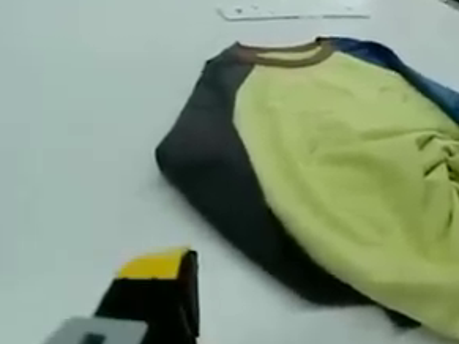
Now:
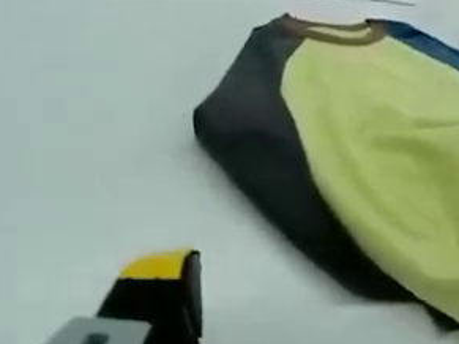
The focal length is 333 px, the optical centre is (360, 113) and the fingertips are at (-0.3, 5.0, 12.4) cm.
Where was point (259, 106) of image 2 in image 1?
[214, 136]
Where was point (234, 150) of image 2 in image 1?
[194, 179]
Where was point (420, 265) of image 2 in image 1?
[371, 269]
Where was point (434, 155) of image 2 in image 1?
[380, 166]
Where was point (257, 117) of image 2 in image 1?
[214, 146]
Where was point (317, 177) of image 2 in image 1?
[269, 197]
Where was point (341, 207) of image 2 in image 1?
[292, 223]
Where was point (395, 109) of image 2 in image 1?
[342, 125]
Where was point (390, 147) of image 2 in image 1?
[338, 162]
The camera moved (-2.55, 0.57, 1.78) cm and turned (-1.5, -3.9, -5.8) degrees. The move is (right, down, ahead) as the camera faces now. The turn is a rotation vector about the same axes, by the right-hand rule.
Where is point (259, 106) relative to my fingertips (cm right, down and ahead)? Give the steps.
Match in image 1: (214, 136)
Lens distortion: too large to triangulate
Estimated depth: about 22.7 cm
Right of the camera: about -7.1 cm
Down from the camera: about -0.5 cm
Offset = (right, down, depth) - fingertips = (-7.1, -0.5, 22.7) - (-0.3, 5.0, 12.4) = (-6.8, -5.5, 10.3) cm
If I closed now, would that point be between the fingertips? no
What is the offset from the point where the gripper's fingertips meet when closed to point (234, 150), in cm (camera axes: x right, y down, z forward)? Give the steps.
Match in image 1: (194, 179)
Lens distortion: too large to triangulate
Estimated depth: about 19.4 cm
Right of the camera: about -7.8 cm
Down from the camera: about 2.3 cm
Offset = (right, down, depth) - fingertips = (-7.8, 2.3, 19.4) - (-0.3, 5.0, 12.4) = (-7.5, -2.7, 7.0) cm
If I closed now, would that point be between the fingertips? no
